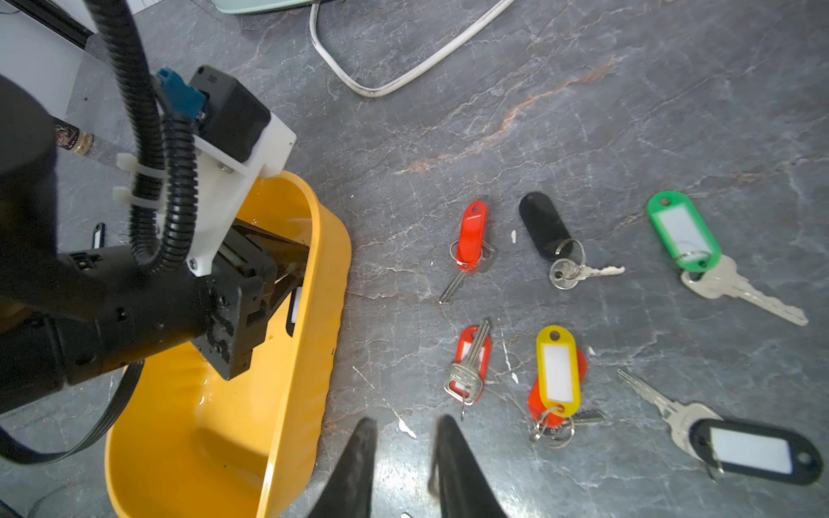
Compared with the jaws, the yellow-tagged key is further to the right in the image.
The red tag at pixel (533, 402) reaches the yellow-tagged key at pixel (559, 389) after moving, by the camera's directions, 0.5 inches right, 0.4 inches up and 0.4 inches back.
